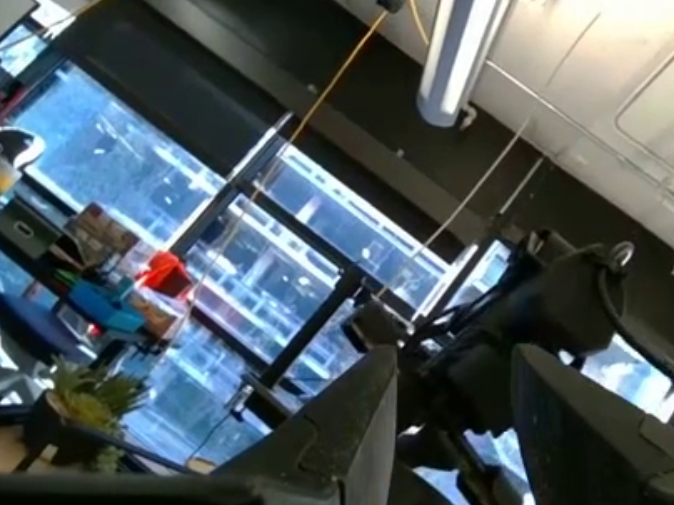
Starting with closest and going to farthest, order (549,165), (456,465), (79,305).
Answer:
(456,465)
(79,305)
(549,165)

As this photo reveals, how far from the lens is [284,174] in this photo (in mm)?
3602

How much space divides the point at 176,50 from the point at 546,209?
8.523ft

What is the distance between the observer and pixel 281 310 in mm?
3517

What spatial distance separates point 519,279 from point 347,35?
11.327ft

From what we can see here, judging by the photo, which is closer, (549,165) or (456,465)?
(456,465)

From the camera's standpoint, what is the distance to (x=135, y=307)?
2237 millimetres

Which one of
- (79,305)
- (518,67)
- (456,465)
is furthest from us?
(518,67)

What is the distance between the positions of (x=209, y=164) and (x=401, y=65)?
1.388 meters

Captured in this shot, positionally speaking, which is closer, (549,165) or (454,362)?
(454,362)

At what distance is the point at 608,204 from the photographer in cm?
337.4

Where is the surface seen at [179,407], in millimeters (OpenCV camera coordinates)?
(-944, 945, 3379)

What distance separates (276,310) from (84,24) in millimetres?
2210

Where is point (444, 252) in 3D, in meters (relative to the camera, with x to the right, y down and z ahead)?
(0.703, 0.001, 3.451)

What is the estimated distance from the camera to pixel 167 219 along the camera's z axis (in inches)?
141.06

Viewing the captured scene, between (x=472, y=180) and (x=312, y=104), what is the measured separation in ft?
3.700

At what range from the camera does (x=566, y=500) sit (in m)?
0.073

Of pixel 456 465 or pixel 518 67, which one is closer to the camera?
pixel 456 465

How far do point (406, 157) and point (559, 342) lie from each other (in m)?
3.210

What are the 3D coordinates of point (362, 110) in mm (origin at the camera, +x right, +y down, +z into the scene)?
(177, -911, 3513)

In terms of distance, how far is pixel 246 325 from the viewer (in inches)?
137.99

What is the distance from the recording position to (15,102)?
223.7 cm

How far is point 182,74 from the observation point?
362.4cm
